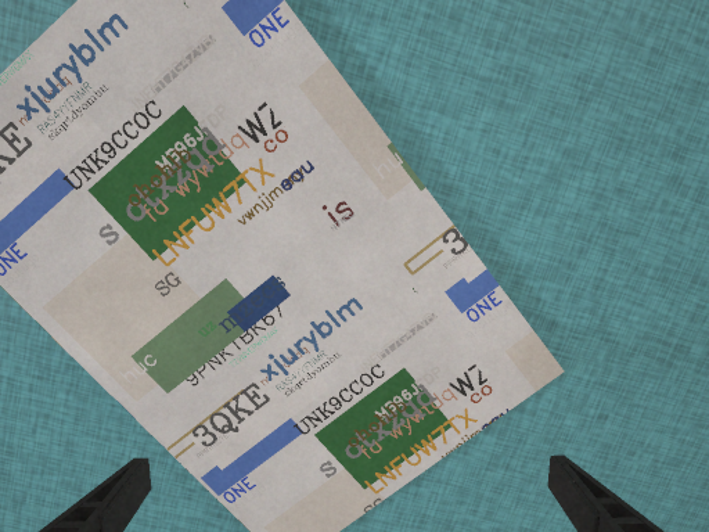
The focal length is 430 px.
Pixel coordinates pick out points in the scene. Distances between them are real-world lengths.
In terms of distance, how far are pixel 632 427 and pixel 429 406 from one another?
112 mm

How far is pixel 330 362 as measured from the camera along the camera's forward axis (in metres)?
0.20

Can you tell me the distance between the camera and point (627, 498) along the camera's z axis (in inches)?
9.19

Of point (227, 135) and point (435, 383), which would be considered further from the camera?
point (435, 383)

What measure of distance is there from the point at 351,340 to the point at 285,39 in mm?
128

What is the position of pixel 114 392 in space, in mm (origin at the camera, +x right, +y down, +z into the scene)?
(-110, 58, 199)

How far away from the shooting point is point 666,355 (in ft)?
0.71

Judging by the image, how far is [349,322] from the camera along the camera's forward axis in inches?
7.67

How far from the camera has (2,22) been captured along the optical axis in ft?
0.59

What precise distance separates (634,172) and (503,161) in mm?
61

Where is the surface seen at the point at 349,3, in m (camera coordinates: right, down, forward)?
(-0.002, -0.110, 0.182)

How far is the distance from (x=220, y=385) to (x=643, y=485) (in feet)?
0.75

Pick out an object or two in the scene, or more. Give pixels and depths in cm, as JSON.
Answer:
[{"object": "book", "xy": [248, 258], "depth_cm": 18.8}]

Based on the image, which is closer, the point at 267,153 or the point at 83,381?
the point at 267,153

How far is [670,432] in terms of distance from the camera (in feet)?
0.74

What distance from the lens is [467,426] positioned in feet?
0.68

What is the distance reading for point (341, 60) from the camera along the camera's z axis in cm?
18.6
